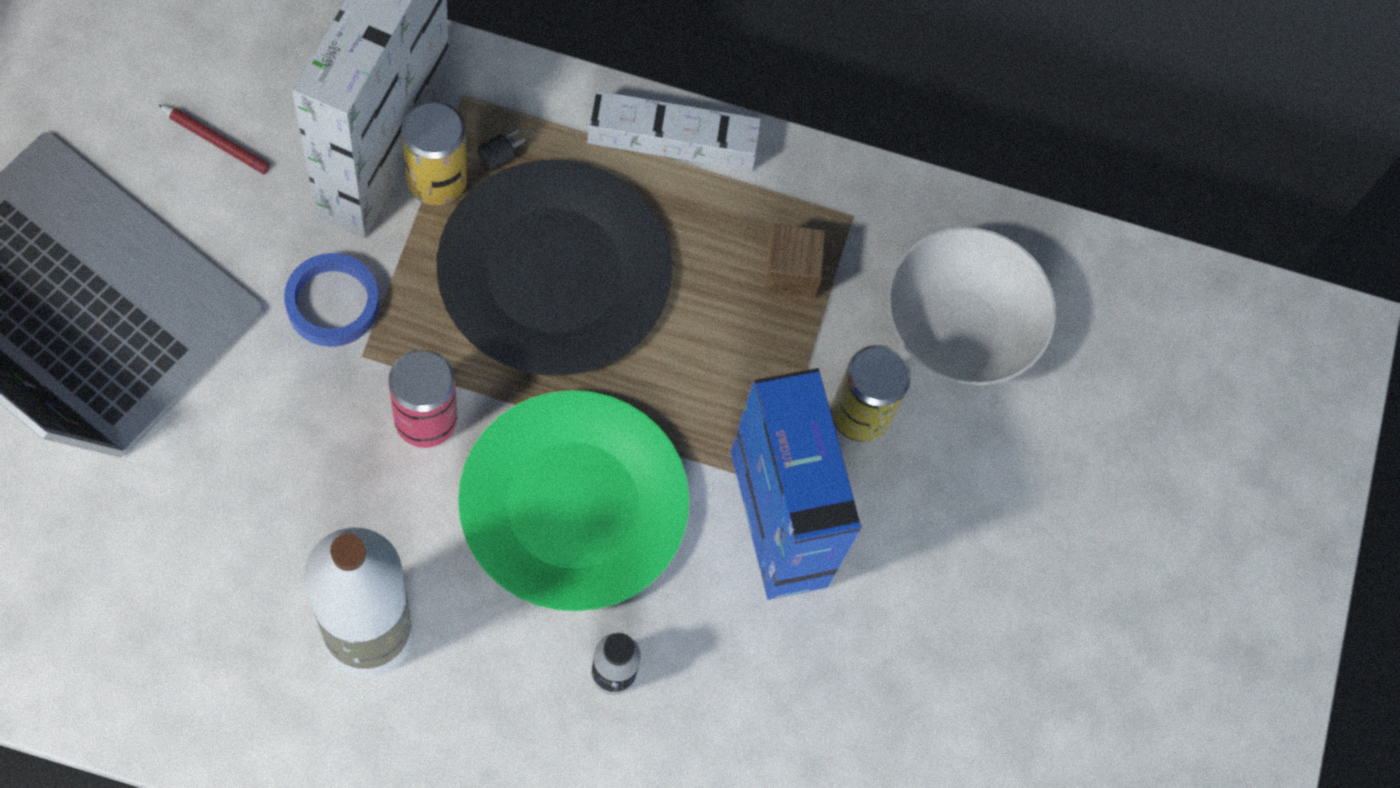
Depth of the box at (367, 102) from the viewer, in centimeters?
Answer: 204
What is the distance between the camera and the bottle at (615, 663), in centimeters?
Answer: 201
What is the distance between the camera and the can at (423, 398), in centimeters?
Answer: 207
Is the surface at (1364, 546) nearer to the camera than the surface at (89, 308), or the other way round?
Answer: surface at (89, 308)
